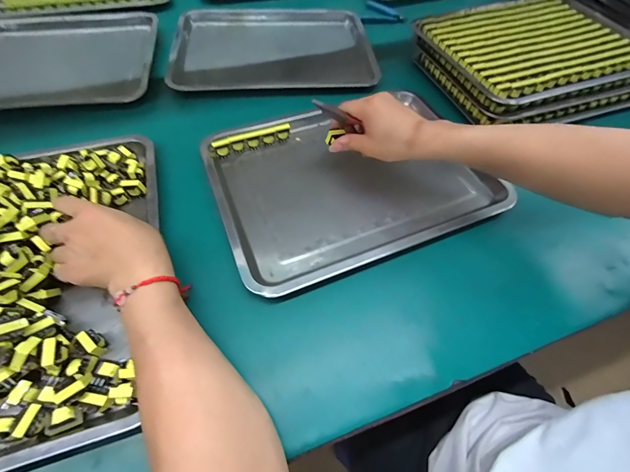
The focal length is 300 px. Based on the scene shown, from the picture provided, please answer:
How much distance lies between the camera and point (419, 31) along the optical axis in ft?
1.865

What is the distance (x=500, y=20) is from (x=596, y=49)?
0.170 metres

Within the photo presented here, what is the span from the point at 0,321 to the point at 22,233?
0.342 feet

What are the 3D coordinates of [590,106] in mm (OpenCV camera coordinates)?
(494, -233, 545)

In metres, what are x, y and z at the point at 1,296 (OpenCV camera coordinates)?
(-0.303, 0.058, 0.293)

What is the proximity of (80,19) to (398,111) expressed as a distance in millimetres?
719

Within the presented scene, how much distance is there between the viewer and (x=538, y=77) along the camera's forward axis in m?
0.484

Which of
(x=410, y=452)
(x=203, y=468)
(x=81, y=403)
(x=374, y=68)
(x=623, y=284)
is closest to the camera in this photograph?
(x=203, y=468)

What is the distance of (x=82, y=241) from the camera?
0.980ft

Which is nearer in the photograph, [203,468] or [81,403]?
[203,468]

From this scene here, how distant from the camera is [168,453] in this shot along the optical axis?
0.682 feet

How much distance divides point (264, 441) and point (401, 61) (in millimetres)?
673

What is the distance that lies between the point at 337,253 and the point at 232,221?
0.141 metres

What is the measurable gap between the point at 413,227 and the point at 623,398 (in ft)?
0.850

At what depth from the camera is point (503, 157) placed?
0.322m

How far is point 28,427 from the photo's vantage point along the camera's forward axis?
0.860 feet

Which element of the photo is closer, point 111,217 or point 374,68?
point 111,217

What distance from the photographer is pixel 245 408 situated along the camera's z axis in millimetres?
248

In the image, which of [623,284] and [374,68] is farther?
[374,68]

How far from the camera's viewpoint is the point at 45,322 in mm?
292

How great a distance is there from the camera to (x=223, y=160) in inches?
18.48

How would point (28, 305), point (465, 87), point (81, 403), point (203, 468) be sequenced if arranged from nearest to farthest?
point (203, 468) < point (81, 403) < point (28, 305) < point (465, 87)

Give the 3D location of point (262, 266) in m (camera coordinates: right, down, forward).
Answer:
(-0.064, 0.037, 0.369)
